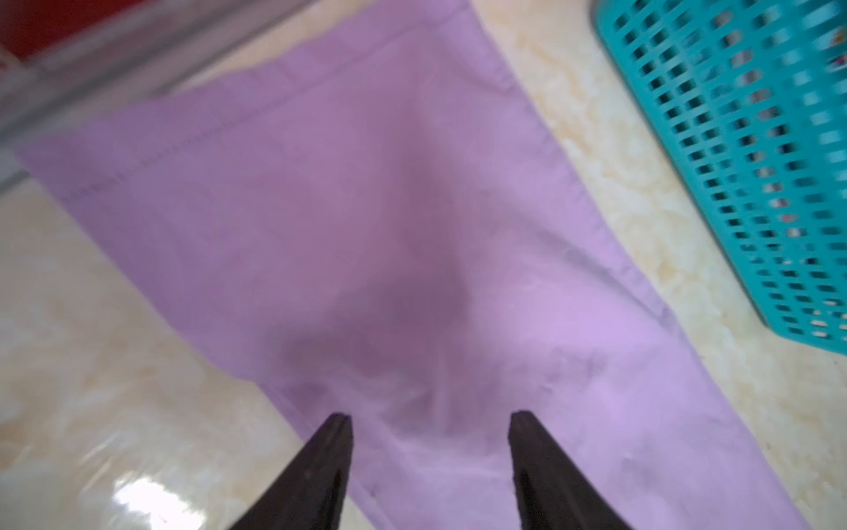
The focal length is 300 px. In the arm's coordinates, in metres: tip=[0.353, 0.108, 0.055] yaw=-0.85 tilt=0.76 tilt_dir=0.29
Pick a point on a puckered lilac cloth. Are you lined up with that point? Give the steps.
Puckered lilac cloth: at (345, 210)
Spot straight below the gripper: (397, 404)
Gap right in the image ≈ -0.026 m
Gap up in the image ≈ 0.076 m
Image right, in the arm's axes = (cos(yaw), sin(yaw)) = (cos(-0.85), sin(-0.85)) = (0.660, -0.751)
Image up, in the arm's axes = (-sin(yaw), cos(yaw)) = (0.751, 0.660)
Move = gap right · image right + gap up · image up = -0.026 · (0.660, -0.751) + 0.076 · (0.751, 0.660) = (0.040, 0.070) m
Goal = tip + move = (0.353, 0.108) + (0.040, 0.070) = (0.393, 0.178) m
Length of the move = √(0.040² + 0.070²) = 0.081 m
Lined up (within 0.02 m)? 0.081 ≥ 0.02, so no
